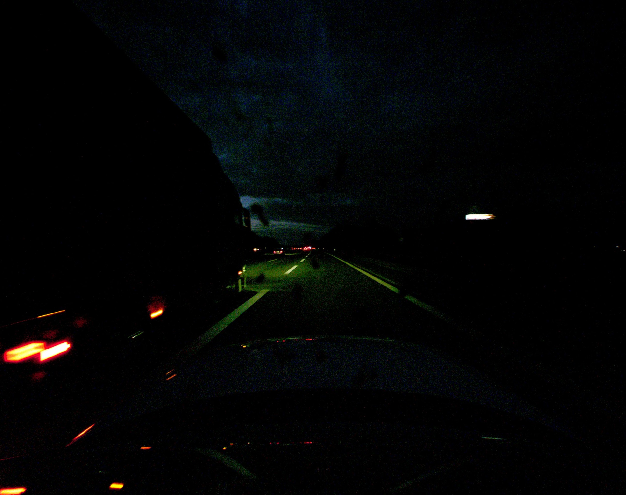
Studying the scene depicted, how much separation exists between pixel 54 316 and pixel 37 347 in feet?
1.92

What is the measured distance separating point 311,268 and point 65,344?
14.8 m

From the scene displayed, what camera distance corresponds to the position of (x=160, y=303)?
12.6ft

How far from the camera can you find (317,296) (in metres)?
7.22

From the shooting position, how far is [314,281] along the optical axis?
10.4 m

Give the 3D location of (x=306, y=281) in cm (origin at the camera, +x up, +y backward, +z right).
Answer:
(-158, -1070, -49)

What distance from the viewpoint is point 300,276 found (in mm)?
12467

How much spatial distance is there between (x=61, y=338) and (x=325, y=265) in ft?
56.6

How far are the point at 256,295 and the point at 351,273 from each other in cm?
718

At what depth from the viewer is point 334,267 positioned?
1747 centimetres

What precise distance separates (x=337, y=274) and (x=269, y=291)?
5.70 meters

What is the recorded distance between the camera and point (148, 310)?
141 inches

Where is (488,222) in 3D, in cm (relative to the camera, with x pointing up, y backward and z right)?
(318, -3179, 2326)

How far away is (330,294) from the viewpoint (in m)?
7.46

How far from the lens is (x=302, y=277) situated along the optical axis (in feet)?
39.5

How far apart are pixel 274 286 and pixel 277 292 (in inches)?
56.7

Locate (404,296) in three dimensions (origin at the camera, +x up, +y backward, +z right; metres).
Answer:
(-1.51, -7.08, 2.64)

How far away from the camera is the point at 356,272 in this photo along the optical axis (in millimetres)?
13993
